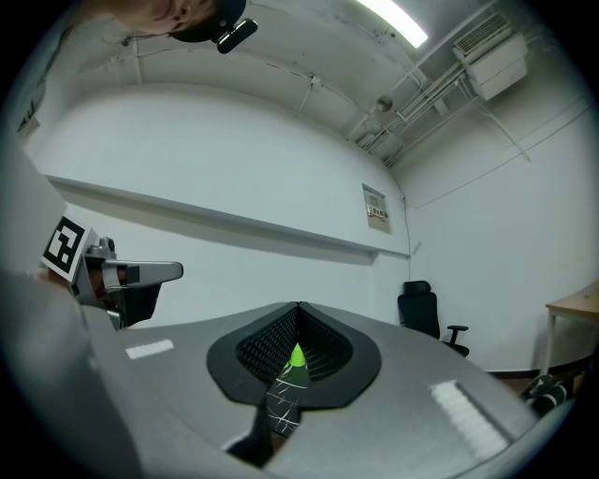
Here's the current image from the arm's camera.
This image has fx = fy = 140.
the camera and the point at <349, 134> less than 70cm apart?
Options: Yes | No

No

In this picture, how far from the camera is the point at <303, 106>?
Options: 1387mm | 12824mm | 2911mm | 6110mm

1387mm

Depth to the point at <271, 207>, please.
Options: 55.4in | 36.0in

36.0in

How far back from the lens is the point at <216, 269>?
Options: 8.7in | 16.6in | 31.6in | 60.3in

31.6in

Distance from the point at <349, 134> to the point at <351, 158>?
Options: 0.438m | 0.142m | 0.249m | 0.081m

0.438m

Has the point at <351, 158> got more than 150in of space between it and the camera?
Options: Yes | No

No

